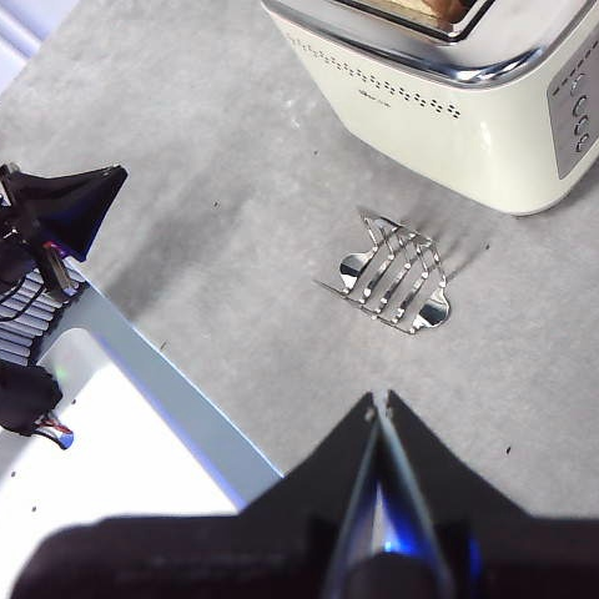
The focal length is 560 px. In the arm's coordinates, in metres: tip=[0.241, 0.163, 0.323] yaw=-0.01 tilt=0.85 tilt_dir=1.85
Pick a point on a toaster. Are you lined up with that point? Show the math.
Toaster: pixel (471, 112)
Spot straight below the gripper: (513, 523)
Error right in the image ≈ 0.009 m, after correcting for the viewing angle (in raw pixels, the point is left of the landing spot)
Error up in the image ≈ 0.222 m
Image right, in the arm's axes = (cos(yaw), sin(yaw)) = (cos(-0.01), sin(-0.01)) = (1.000, -0.010)
Image up, in the arm's axes = (-sin(yaw), cos(yaw)) = (0.010, 1.000)
Move = error right * image right + error up * image up = 0.009 * (1.000, -0.010) + 0.222 * (0.010, 1.000) = (0.011, 0.222) m
New position = tip + move = (0.241, 0.163) + (0.011, 0.222) = (0.252, 0.385) m
Length of the move = sqrt(0.011^2 + 0.222^2) = 0.222 m
Lined up (within 0.02 m)? 0.222 >= 0.02, so no
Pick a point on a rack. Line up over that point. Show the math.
Rack: pixel (394, 278)
Spot straight below the gripper: (513, 523)
Error right in the image ≈ -0.083 m
Error up in the image ≈ 0.198 m
Image right, in the arm's axes = (cos(yaw), sin(yaw)) = (cos(-0.01), sin(-0.01)) = (1.000, -0.010)
Image up, in the arm's axes = (-sin(yaw), cos(yaw)) = (0.010, 1.000)
Move = error right * image right + error up * image up = -0.083 * (1.000, -0.010) + 0.198 * (0.010, 1.000) = (-0.081, 0.199) m
New position = tip + move = (0.241, 0.163) + (-0.081, 0.199) = (0.160, 0.362) m
Length of the move = sqrt((-0.081)^2 + 0.199^2) = 0.215 m
Lined up before moving (within 0.02 m)? 0.215 >= 0.02, so no
